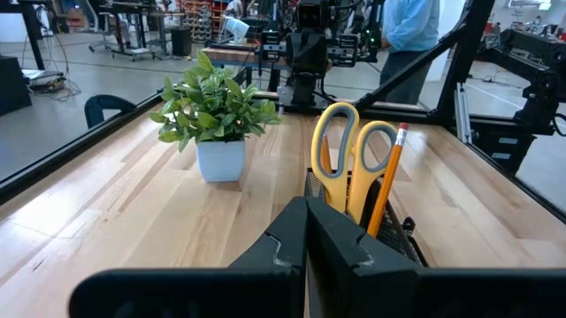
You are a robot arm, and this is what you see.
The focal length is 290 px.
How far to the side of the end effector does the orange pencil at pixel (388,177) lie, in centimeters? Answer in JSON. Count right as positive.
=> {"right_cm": 7.4}
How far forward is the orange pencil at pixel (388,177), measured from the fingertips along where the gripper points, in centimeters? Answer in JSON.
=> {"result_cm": 11.9}
